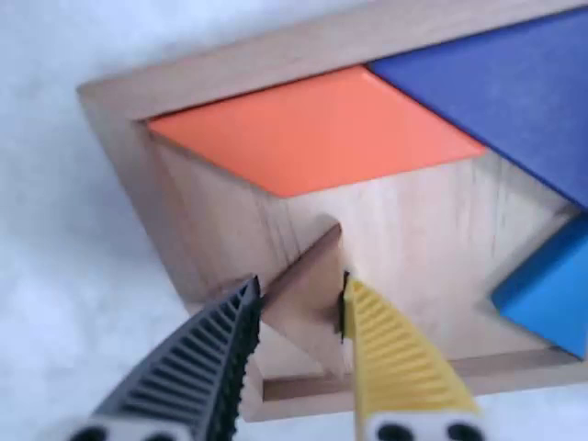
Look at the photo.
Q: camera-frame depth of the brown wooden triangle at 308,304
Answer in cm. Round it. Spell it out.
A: Twelve centimetres.
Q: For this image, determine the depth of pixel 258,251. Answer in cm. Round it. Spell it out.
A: Twelve centimetres.
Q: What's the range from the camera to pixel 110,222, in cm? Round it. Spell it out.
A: Twelve centimetres.
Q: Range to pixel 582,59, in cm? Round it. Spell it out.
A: Nine centimetres.
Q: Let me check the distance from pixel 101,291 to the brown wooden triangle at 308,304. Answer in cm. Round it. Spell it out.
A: Seven centimetres.
